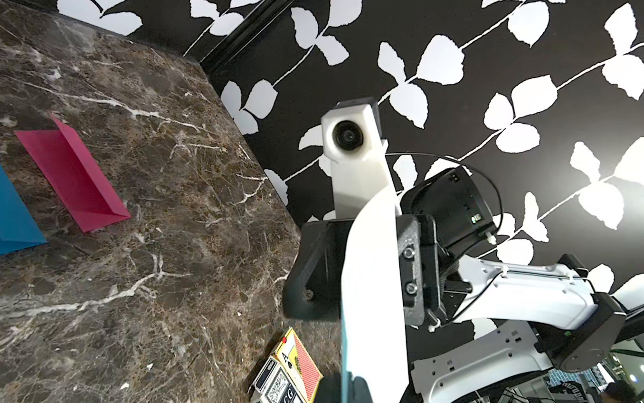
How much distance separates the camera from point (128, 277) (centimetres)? 38 cm.
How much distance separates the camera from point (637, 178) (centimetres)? 63 cm.
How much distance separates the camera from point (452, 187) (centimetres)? 26 cm.
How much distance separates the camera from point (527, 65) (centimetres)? 66 cm.
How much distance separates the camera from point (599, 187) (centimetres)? 65 cm.
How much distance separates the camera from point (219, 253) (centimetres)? 52 cm.
